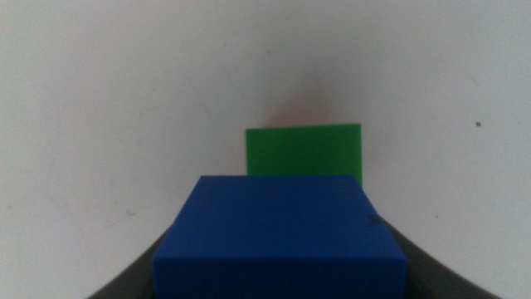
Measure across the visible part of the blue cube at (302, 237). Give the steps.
Physical size: about 6.1 cm
Opposite edges: (164, 237), (392, 237)
Size in the image = 392 - 164 = 228 px
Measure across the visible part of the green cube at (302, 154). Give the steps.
Physical size: about 5.2 cm
Opposite edges: (246, 154), (361, 154)
Size in the image = 361 - 246 = 115 px
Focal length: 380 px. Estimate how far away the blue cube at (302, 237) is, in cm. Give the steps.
Depth = focal length * physical size / size in the image = 380 * 6.1 / 228 = 10.2 cm
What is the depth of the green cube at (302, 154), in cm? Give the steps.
Depth = focal length * physical size / size in the image = 380 * 5.2 / 115 = 17.2 cm
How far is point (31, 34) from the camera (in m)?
0.26
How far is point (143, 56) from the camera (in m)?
0.26
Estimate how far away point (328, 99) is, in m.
0.26
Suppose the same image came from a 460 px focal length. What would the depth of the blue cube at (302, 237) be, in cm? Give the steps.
Depth = focal length * physical size / size in the image = 460 * 6.1 / 228 = 12.3 cm
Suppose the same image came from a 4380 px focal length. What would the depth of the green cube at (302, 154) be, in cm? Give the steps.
Depth = focal length * physical size / size in the image = 4380 * 5.2 / 115 = 198.1 cm
